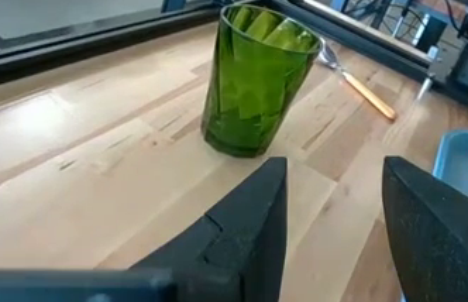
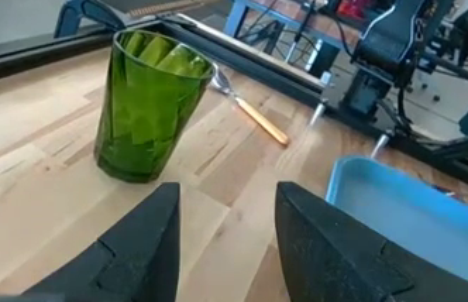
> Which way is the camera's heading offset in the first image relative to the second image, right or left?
Left
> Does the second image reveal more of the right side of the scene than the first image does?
Yes
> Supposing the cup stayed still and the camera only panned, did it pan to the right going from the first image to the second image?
Yes
